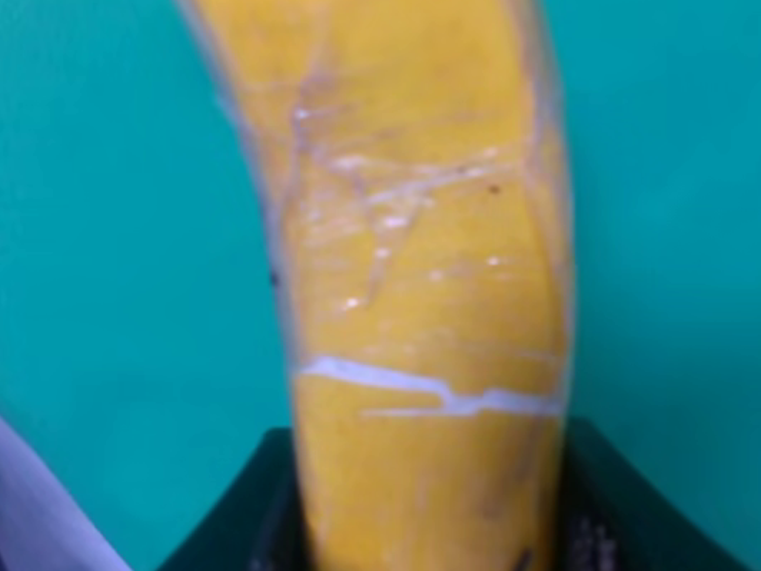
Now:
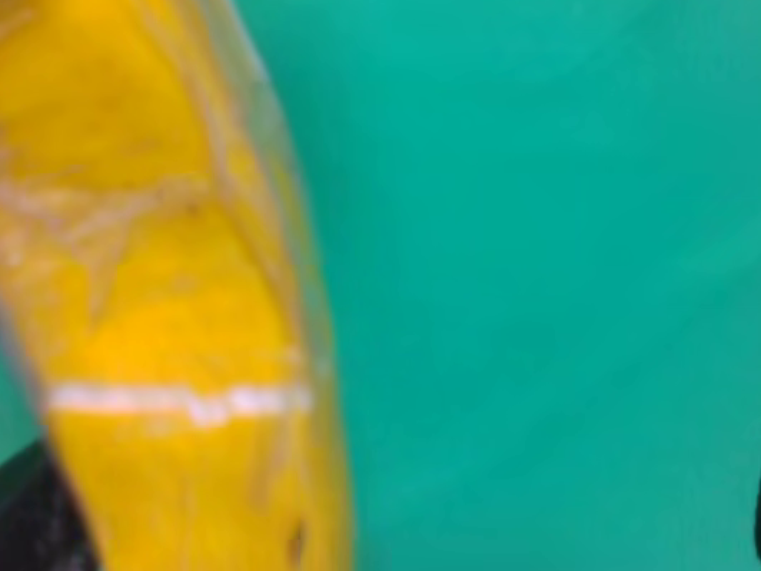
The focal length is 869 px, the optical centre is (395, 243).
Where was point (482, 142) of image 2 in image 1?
out of view
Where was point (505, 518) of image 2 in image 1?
[652, 344]
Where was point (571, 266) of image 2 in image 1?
[708, 3]
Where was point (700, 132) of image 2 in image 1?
out of view
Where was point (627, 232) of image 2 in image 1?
out of view
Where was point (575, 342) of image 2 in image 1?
[726, 110]
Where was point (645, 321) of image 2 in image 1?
out of view
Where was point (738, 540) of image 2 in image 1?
out of view
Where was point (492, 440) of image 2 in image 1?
[622, 253]
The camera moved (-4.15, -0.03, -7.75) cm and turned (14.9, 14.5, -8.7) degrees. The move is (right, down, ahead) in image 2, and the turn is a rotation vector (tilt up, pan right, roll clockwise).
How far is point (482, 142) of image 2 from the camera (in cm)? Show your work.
In image 1: out of view, so can't triangulate
Depth by eye ≈ 31.3 cm
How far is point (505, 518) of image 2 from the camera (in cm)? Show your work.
In image 1: (652, 344)
Lens distortion: small
Corrected for the turn = (652, 344) rotated by (-14.9, -14.5, 8.7) degrees = (398, 600)
Shift in x = 398 - 505 = -107 px
Pixels from centre = 398 - 395 = 3 px
Depth = (focal length * move right - pixels from centre * move ahead) / shift = (869 * (-4.15) - 3 * (-7.75)) / (-107) = (-3606.35 - (-23.25)) / (-107) = -3583.1 / (-107) = 33.5 cm
